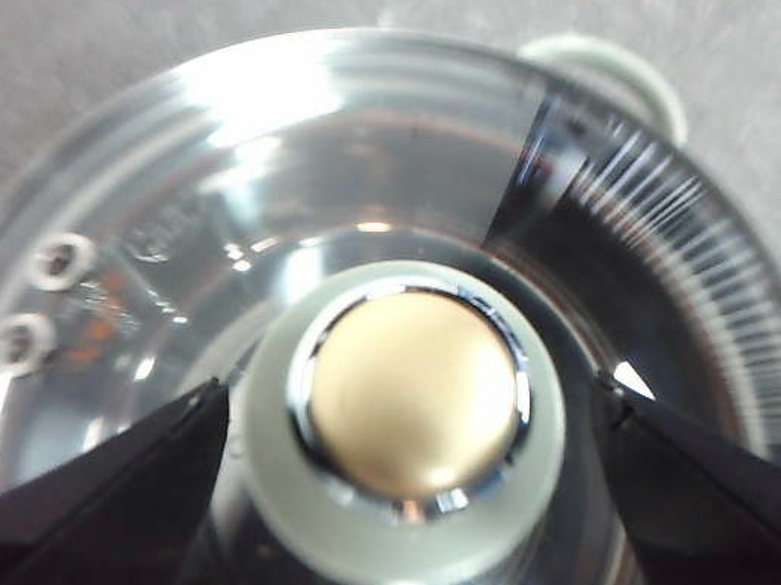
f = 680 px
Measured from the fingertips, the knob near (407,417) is 0.4 cm away.
